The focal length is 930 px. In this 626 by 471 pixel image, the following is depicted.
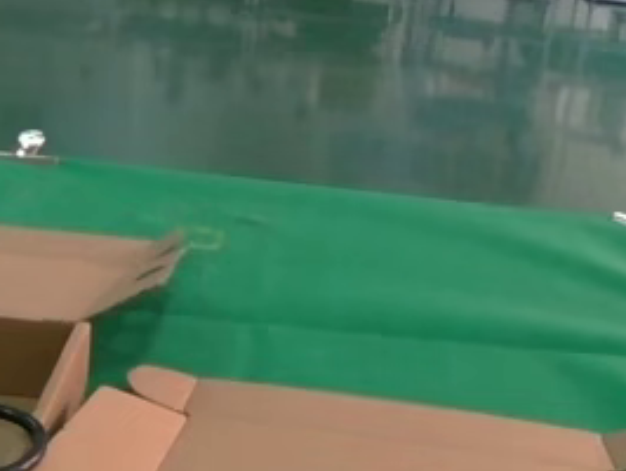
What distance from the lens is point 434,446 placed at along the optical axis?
1.659ft

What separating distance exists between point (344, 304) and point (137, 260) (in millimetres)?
155

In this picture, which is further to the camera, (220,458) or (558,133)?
(558,133)

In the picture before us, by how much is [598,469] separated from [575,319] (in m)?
0.195

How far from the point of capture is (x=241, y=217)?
0.797 m

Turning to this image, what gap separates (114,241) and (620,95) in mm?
4169

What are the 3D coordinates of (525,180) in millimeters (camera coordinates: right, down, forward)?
(772, -204, 3349)

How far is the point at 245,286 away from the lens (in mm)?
685

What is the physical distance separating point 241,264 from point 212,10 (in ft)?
14.890

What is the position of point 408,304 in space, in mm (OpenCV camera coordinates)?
(70, 50, 683)

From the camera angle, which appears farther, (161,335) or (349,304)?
(349,304)

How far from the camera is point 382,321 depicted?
65.6 cm

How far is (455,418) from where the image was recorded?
54.2cm

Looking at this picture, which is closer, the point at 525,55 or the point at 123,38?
the point at 123,38

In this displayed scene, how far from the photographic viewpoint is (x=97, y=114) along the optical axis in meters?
3.412

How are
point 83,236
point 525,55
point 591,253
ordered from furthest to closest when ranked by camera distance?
point 525,55 → point 591,253 → point 83,236

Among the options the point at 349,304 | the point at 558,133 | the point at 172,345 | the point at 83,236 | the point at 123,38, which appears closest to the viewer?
the point at 172,345

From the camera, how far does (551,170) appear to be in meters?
3.476

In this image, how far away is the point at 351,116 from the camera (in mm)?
3738

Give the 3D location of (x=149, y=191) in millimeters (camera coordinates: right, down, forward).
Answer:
(-148, -40, 832)

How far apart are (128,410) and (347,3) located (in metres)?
5.353

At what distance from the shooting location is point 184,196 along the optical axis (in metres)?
0.829

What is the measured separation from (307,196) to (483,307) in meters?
0.233
